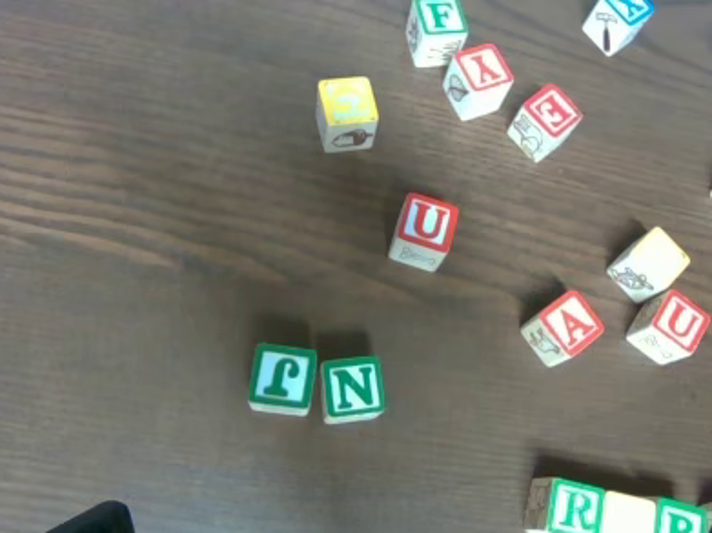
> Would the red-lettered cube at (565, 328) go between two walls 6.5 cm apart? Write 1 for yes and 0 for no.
1
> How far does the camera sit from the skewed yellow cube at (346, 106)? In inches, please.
I'd estimate 13.3 in.
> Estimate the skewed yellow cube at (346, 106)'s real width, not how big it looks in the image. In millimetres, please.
Something like 35 mm.
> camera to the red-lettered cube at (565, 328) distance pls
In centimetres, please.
Depth: 33.0 cm.
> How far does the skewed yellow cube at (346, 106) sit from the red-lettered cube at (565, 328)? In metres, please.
Around 0.177 m.
